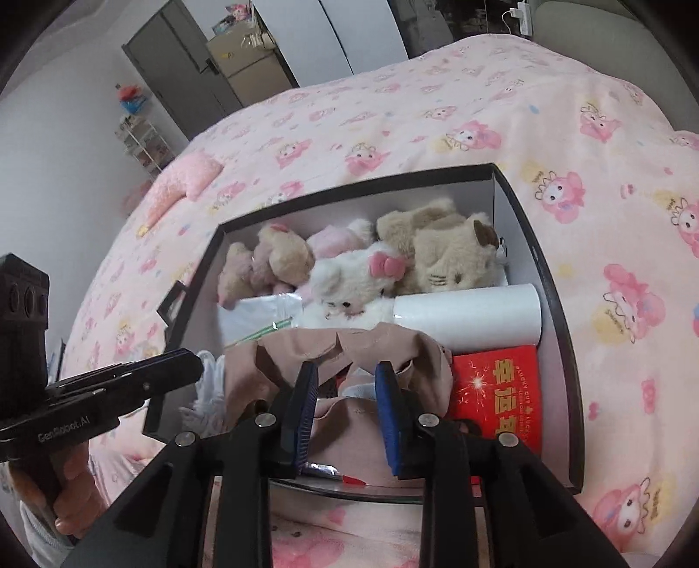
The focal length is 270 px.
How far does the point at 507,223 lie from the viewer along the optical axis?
188mm

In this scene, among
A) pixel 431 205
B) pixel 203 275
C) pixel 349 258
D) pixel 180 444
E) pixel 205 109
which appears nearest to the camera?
pixel 180 444

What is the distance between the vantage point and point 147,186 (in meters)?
1.706

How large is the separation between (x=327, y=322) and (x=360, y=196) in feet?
0.397

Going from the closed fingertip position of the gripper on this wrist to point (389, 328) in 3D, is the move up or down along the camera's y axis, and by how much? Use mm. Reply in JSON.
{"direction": "up", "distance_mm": 20}

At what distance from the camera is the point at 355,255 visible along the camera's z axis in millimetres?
197

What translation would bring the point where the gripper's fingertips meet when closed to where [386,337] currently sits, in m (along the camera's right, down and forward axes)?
(0.022, -0.015, 0.020)

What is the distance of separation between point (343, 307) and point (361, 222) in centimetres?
9.2

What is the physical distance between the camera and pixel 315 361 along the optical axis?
0.180m

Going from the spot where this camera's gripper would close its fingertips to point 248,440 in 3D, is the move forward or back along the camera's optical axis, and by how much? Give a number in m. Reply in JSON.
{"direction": "back", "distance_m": 0.061}

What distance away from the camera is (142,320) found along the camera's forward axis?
0.414m

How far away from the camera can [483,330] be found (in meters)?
0.153

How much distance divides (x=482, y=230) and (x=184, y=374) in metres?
0.227

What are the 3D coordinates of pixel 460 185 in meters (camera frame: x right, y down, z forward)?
(0.102, -0.101, 0.208)

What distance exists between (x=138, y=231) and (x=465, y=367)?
1.015 m

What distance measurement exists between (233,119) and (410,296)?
120.8 centimetres

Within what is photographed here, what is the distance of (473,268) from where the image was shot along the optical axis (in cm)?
17.5

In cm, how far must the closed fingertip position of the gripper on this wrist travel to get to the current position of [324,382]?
6.0

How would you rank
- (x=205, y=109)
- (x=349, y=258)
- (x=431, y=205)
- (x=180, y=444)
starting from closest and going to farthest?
(x=180, y=444), (x=349, y=258), (x=431, y=205), (x=205, y=109)

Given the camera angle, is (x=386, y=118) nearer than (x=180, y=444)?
No

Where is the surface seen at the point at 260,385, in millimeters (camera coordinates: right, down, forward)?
(-64, 65, 189)

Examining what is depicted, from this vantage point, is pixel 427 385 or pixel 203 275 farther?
pixel 203 275

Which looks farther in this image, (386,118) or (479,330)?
(386,118)

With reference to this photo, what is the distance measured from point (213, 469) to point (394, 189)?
0.237 meters

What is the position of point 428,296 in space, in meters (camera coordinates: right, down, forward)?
(0.056, -0.001, 0.175)

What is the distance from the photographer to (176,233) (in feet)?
1.734

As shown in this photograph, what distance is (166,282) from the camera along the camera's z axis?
0.450 meters
